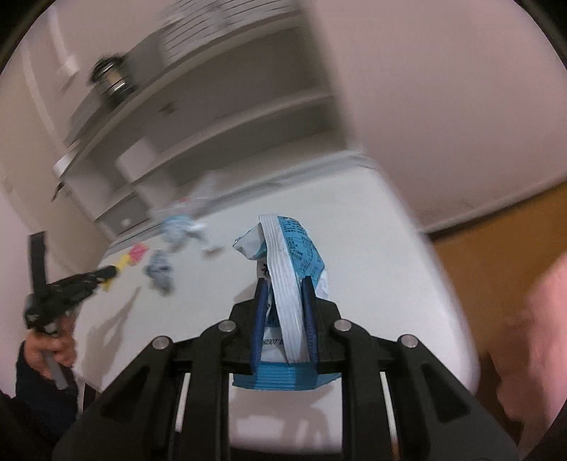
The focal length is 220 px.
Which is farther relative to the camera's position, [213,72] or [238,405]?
[213,72]

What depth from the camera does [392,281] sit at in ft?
0.66

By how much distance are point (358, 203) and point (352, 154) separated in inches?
5.64

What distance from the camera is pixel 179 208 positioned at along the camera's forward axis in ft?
1.34

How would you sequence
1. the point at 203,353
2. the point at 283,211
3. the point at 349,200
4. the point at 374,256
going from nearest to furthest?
1. the point at 203,353
2. the point at 374,256
3. the point at 349,200
4. the point at 283,211

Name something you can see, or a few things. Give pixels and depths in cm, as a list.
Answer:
- blue-and-white wrapper (287, 255): 12.7 cm

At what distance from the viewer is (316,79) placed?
41.1cm

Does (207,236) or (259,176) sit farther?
(259,176)

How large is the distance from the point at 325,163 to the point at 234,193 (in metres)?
0.19

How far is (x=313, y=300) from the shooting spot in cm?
9.9

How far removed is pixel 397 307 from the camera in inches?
7.13

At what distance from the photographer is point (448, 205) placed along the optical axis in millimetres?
727

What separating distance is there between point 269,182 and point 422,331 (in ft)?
1.18

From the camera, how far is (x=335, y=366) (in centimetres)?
6.5

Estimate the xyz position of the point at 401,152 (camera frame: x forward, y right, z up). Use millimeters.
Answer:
(575, 363, 249)

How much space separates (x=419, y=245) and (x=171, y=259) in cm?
40.1

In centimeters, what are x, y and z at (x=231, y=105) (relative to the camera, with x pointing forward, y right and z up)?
(45.2, -12.7, 30.5)

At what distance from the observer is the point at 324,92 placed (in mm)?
349
